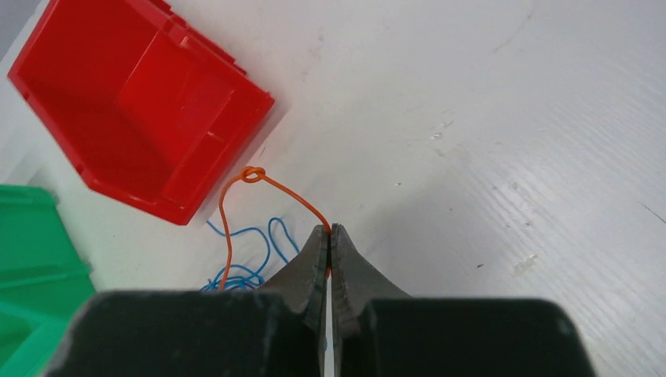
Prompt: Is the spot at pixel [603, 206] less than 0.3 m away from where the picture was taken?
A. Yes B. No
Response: A.

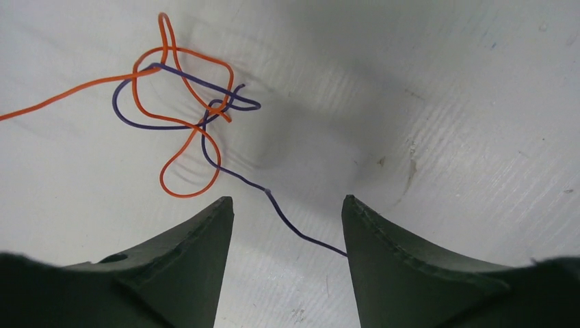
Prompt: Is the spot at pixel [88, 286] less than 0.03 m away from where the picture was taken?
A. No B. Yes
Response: A.

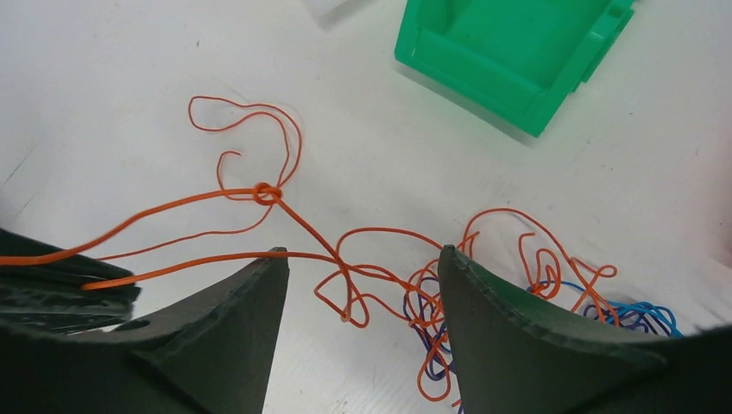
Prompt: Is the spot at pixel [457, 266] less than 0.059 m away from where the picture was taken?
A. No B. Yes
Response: A.

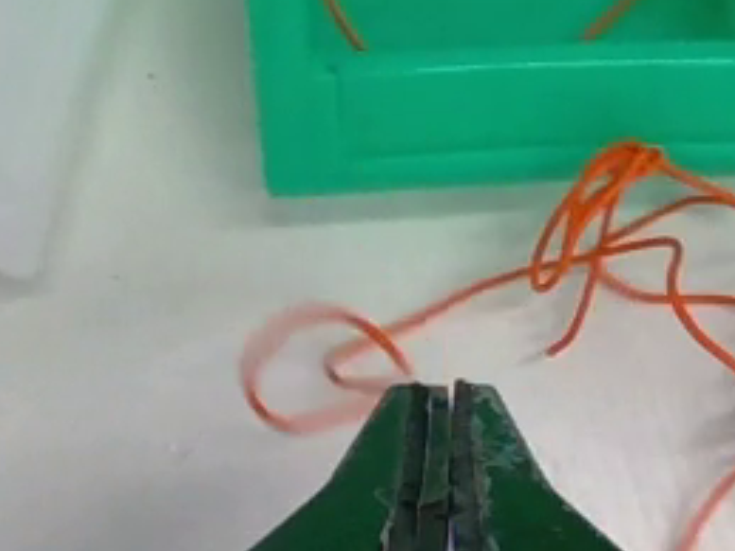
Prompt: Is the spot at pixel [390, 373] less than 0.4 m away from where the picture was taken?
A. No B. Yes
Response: B.

